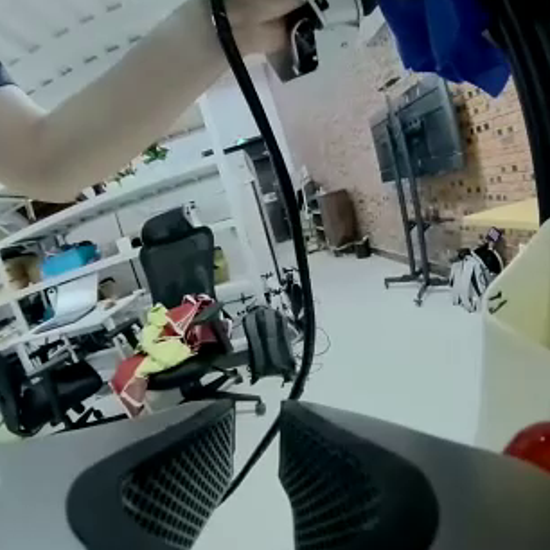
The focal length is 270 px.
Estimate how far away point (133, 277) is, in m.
2.480
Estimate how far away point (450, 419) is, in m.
0.902
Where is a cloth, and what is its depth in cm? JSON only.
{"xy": [171, 337], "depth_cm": 124.0}
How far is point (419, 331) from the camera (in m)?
1.589
